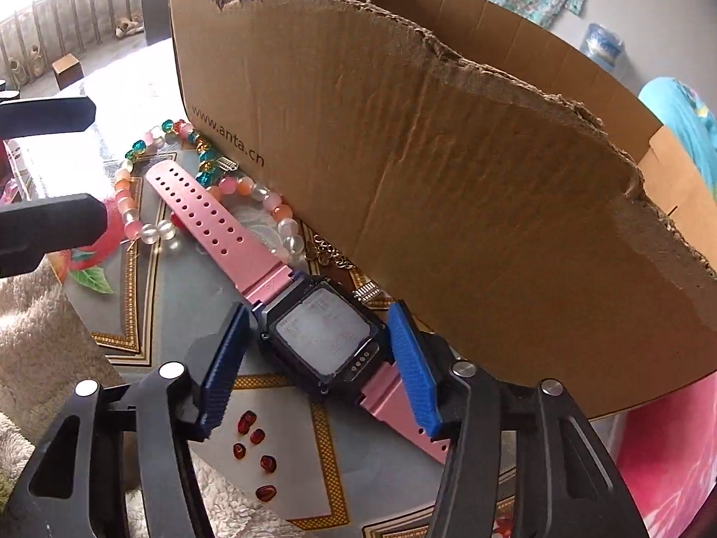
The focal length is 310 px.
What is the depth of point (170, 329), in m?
0.096
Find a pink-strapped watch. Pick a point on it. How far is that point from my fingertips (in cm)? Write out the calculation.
Where the fingertips would meet: pixel (325, 320), depth ~ 12.9 cm
Pink-strapped watch: pixel (331, 345), depth ~ 8.6 cm
Forward = object depth - fingertip depth = 8.6 - 12.9 = -4.3 cm
Right of the fingertips ~ 0.2 cm
Down from the fingertips ~ -0.4 cm
Total distance = sqrt(forward**2 + right**2 + down**2) = sqrt((-4.3)**2 + 0.2**2 + (-0.4)**2) = 4.3 cm
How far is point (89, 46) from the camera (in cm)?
145.2
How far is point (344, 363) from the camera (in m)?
0.083
